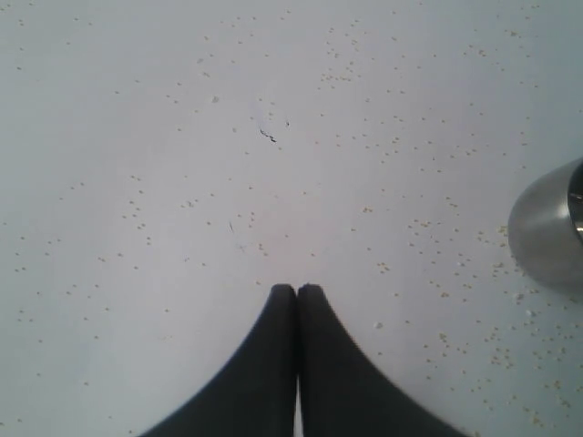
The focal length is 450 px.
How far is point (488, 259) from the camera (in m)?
0.290
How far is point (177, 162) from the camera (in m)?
0.314
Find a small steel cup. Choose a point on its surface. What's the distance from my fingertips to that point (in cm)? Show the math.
Where the fingertips would meet: at (296, 317), depth ≈ 12.0 cm
Small steel cup: at (545, 223), depth ≈ 23.5 cm
Ahead = object depth − fingertip depth = 23.5 − 12.0 = 11.5 cm
Right of the fingertips ≈ 13.1 cm
Down from the fingertips ≈ -1.9 cm
Distance = √(ahead² + right² + down²) = √(11.5² + 13.1² + (-1.9)²) = 17.5 cm
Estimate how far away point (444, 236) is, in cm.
29.5
